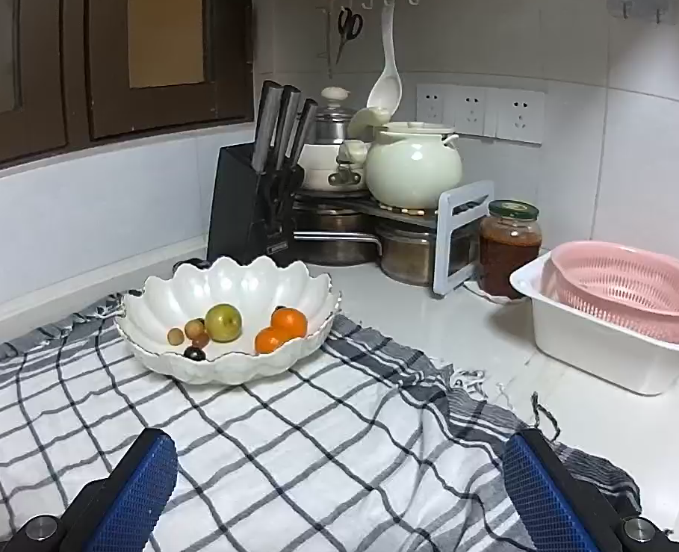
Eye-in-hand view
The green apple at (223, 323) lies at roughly 0.562 m from the camera.
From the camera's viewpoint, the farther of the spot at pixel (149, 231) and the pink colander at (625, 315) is the spot at pixel (149, 231).
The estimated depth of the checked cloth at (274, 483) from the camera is 0.369 m.
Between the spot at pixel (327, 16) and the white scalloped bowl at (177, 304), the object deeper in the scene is the spot at pixel (327, 16).
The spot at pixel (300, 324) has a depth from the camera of 0.564 m.
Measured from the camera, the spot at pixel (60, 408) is 0.449 m away.
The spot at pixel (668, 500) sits 0.311 m from the camera.
